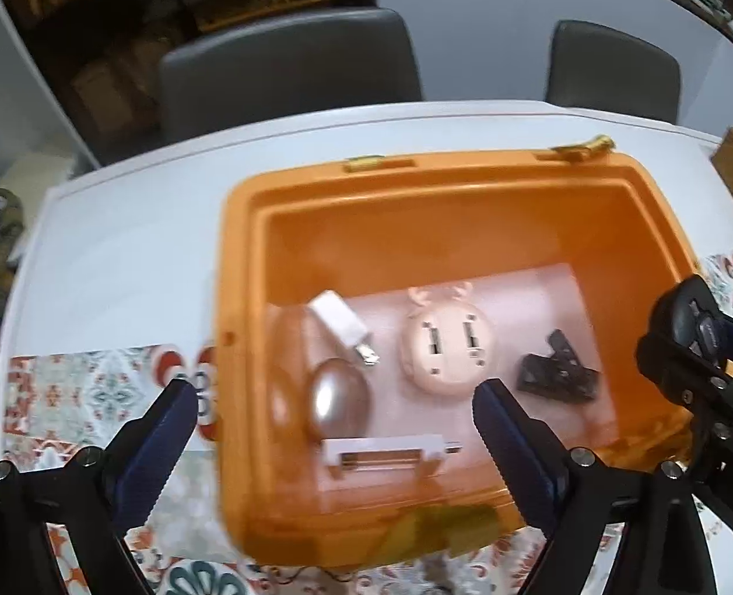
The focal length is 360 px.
nearer the camera? the pink antlered plug at [448, 348] or pixel [418, 28] The pink antlered plug at [448, 348] and pixel [418, 28] differ in depth, and the closer of them is the pink antlered plug at [448, 348].
nearer the camera? the orange bin at [246, 331] or the white charger at [340, 322] The orange bin at [246, 331] and the white charger at [340, 322] differ in depth, and the closer of them is the orange bin.
nearer the camera? the black clip at [558, 369] or pixel [191, 415] The black clip at [558, 369] and pixel [191, 415] differ in depth, and the closer of them is pixel [191, 415].
nearer the camera? pixel [143, 84] or the silver oval case at [340, 398] Pixel [143, 84] and the silver oval case at [340, 398] differ in depth, and the closer of them is the silver oval case at [340, 398].
nearer the camera? pixel [112, 478] or pixel [327, 196] Pixel [112, 478] and pixel [327, 196] differ in depth, and the closer of them is pixel [112, 478].
nearer the camera? pixel [169, 435] or the white bar-shaped adapter at [386, 454] Pixel [169, 435] and the white bar-shaped adapter at [386, 454] differ in depth, and the closer of them is pixel [169, 435].
Depth estimate for pixel [573, 37], please. Roughly is fine. In camera coordinates, pixel [573, 37] has a depth of 37 cm.
